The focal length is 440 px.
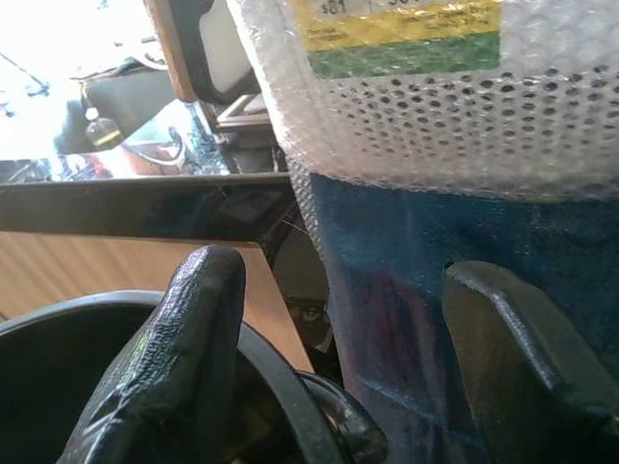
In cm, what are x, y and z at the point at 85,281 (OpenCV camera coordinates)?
(-38.9, 8.5, 74.8)

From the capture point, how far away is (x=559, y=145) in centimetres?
17.8

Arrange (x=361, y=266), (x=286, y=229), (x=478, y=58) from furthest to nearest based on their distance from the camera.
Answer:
(x=286, y=229) > (x=361, y=266) > (x=478, y=58)

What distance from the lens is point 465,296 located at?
0.09 metres

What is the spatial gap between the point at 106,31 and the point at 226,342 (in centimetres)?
108.1

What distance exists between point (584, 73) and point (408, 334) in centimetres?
20.5

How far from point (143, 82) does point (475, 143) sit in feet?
3.02

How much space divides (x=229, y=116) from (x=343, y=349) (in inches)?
11.63

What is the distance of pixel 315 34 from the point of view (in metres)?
0.19

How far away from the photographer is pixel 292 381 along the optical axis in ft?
0.47

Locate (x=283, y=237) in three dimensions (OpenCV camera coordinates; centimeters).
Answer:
(-2.8, 0.6, 47.4)

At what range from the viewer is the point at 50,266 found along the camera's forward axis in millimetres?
769

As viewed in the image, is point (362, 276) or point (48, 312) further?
point (362, 276)

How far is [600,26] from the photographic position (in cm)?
14.1

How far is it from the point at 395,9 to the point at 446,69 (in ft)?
0.10

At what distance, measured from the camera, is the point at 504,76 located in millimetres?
165

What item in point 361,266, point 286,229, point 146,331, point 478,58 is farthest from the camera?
point 286,229

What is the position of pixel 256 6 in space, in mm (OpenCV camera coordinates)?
(-24, -99, 189)

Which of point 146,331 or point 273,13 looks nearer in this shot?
point 146,331

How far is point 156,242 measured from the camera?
1.896ft

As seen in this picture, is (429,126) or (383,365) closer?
(429,126)

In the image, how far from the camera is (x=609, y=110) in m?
0.16

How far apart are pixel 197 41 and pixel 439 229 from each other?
251mm
